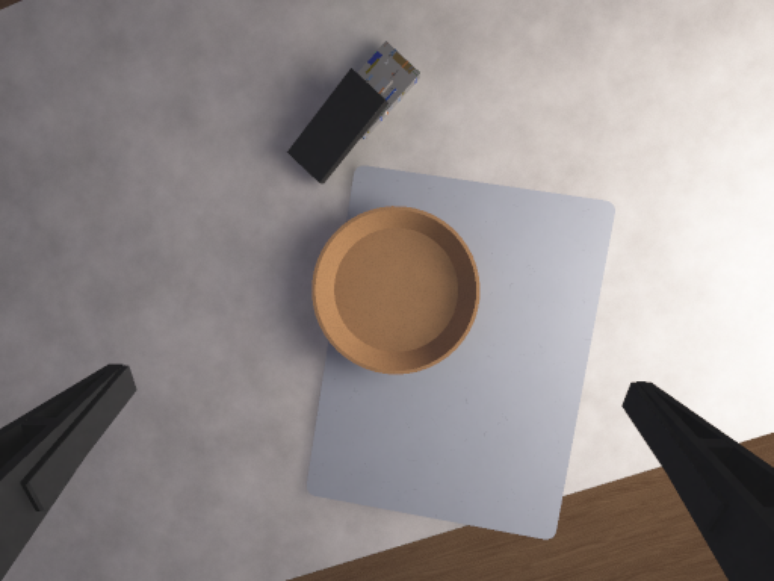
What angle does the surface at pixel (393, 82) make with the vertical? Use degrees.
~90°
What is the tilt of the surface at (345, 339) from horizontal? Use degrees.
~45°
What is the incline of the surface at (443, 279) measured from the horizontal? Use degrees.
~0°
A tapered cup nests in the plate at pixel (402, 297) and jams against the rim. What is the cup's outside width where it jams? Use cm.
~16.2 cm
